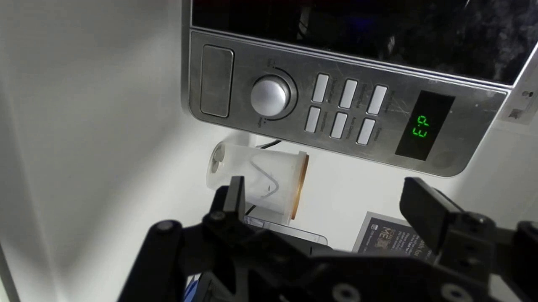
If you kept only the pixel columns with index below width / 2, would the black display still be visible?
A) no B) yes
A
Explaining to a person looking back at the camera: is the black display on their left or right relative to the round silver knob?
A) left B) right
A
